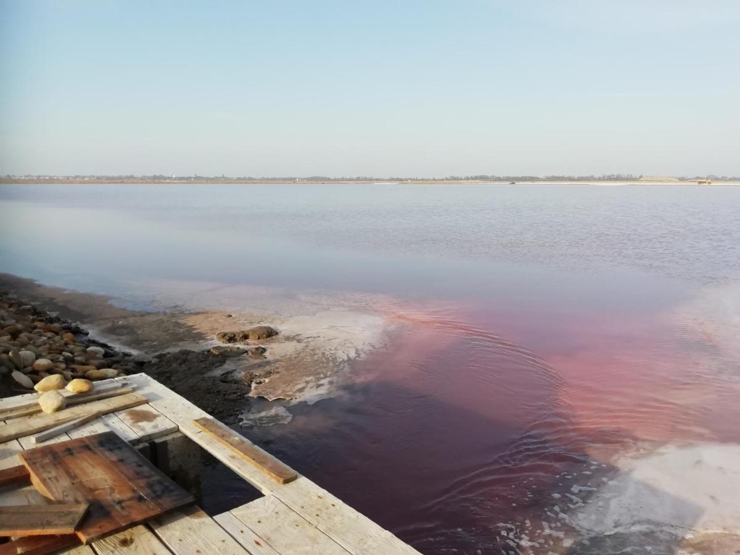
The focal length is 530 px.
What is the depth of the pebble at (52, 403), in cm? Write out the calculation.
Endpoints: (39, 406), (64, 396)
Physical size ~ 26.8 cm
Apparent size = sqrt((64 - 39)**2 + (406 - 396)**2) = 27 px
Distance from the camera = focal length * physical size / apparent size = 530 * 26.8 / 27 = 526.1 cm
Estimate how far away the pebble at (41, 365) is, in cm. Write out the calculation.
Endpoints: (32, 365), (54, 365)
Physical size ~ 33.2 cm
Apparent size = 54 - 32 = 22 px
Distance from the camera = focal length * physical size / apparent size = 530 * 33.2 / 22 = 799.8 cm
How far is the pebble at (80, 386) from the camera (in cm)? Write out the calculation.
Endpoints: (65, 386), (92, 386)
Physical size ~ 29.8 cm
Apparent size = 92 - 65 = 27 px
Distance from the camera = focal length * physical size / apparent size = 530 * 29.8 / 27 = 585.0 cm
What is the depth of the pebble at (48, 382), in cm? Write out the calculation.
Endpoints: (33, 387), (66, 381)
Physical size ~ 36.3 cm
Apparent size = sqrt((66 - 33)**2 + (387 - 381)**2) = 34 px
Distance from the camera = focal length * physical size / apparent size = 530 * 36.3 / 34 = 565.9 cm
